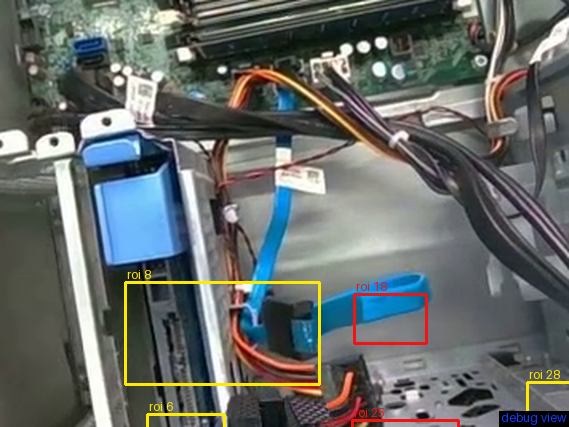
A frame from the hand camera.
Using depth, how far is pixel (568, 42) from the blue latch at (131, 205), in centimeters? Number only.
18.1
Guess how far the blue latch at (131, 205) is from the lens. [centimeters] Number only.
19.7
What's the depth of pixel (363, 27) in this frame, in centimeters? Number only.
32.3
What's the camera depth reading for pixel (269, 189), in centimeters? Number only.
35.3
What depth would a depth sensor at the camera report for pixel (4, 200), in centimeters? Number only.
28.8
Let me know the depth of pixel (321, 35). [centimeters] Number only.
32.4
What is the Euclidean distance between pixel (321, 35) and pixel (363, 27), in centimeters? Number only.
2.1
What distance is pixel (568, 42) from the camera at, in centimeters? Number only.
25.4
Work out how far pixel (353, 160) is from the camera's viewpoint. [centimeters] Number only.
35.5
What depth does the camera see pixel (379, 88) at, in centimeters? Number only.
33.7
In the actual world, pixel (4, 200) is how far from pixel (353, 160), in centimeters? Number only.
18.4
